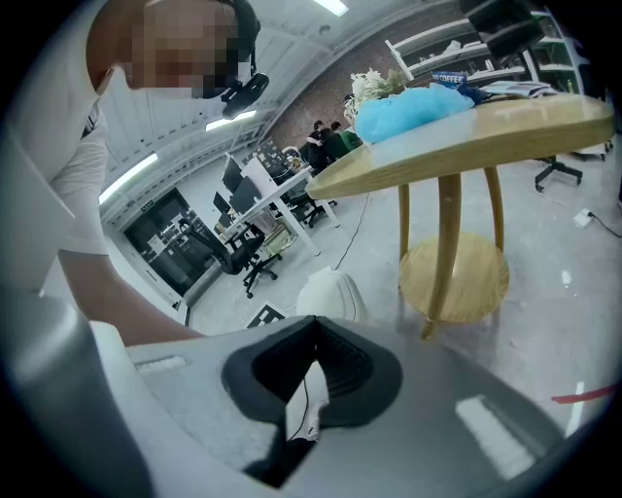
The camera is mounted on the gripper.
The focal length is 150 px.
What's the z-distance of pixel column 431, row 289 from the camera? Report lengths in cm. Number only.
37.5
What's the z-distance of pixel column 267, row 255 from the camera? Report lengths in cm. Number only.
232.6
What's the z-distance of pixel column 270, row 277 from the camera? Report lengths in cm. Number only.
170.0
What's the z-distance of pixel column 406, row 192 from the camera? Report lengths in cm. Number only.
38.7
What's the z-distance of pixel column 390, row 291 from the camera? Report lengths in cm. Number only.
75.3
